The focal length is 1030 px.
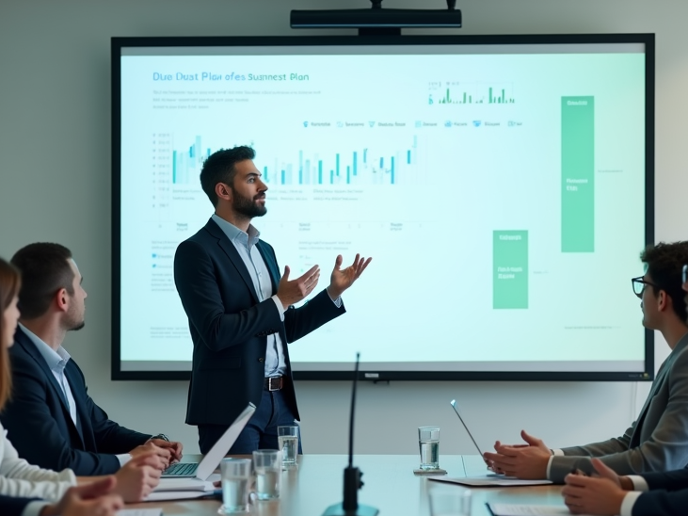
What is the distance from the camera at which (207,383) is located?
3824 mm

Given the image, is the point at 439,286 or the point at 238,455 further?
the point at 439,286

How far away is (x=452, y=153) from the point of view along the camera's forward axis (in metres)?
5.17

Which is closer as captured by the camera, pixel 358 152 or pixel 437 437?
pixel 437 437

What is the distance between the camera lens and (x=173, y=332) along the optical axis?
5123mm

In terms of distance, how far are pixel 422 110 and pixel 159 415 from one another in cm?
203

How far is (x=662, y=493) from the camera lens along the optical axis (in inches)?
83.7

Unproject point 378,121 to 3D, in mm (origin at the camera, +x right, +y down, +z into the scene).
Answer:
(173, -678, 5184)

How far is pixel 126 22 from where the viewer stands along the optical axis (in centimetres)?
530

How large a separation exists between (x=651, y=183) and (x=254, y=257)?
211 cm

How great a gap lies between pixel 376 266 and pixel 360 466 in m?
2.21

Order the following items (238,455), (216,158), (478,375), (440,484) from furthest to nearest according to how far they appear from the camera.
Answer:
(478,375) > (216,158) > (238,455) > (440,484)

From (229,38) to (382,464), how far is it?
2784 mm

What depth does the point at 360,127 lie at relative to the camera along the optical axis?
519cm

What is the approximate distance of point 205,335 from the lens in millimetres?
3683

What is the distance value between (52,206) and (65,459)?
2867 millimetres

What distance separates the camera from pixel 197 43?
5165 millimetres

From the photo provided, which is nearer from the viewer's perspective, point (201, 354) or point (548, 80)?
point (201, 354)

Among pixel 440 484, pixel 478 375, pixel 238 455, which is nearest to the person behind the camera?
pixel 440 484

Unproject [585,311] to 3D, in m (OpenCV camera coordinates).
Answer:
(1.19, 0.26, 5.10)

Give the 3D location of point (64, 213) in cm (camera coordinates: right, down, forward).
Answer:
(-143, -23, 527)

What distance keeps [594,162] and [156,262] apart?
2.23m

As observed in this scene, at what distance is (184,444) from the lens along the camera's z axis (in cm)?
517
